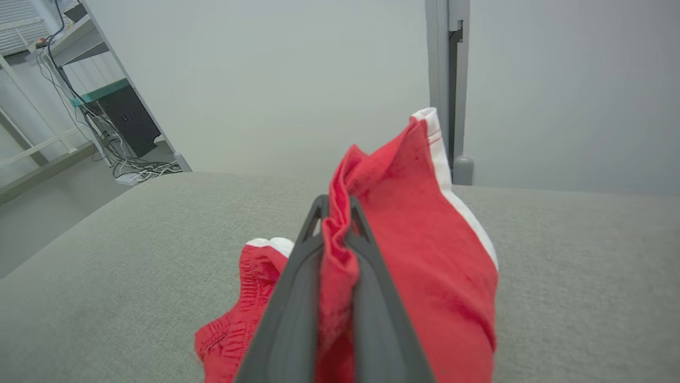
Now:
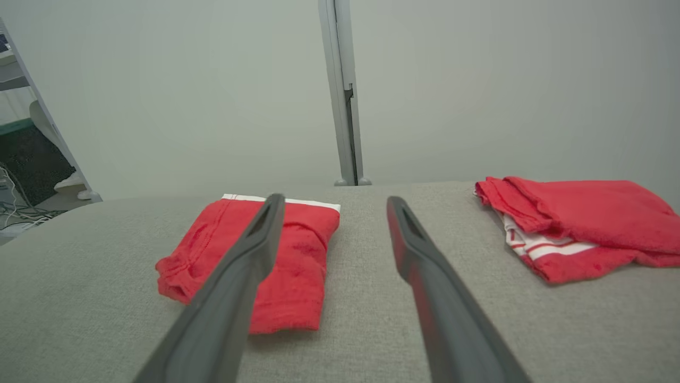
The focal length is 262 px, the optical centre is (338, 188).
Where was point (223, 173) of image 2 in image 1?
[292, 141]
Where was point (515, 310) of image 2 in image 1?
out of view
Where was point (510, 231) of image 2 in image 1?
out of view
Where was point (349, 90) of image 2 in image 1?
[457, 31]
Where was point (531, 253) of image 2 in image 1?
out of view
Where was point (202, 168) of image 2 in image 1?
[270, 134]
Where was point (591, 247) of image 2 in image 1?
out of view
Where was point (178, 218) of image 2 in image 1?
[228, 218]
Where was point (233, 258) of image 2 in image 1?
on the gripper
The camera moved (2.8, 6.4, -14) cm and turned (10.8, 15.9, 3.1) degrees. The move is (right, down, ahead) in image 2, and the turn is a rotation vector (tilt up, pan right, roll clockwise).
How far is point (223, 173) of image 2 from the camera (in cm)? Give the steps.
In image 1: (292, 141)
Lens distortion: small
With the camera's turn undone = (292, 141) rotated by (-10.8, -15.9, -3.1) degrees = (211, 194)
Disparity in y = 194 - 173 = 21 px
Pixels from centre = 194 - 188 = 6 px
Depth = (focal length · move down - pixels from centre · move ahead) / disparity = (262 · 6.4 - 6 · (-14)) / 21 = (1676.8 - (-84)) / 21 = 1760.8 / 21 = 83.8 cm
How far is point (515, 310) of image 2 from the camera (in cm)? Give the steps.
In image 1: out of view, so can't triangulate
Depth by eye ≈ 20.9 cm
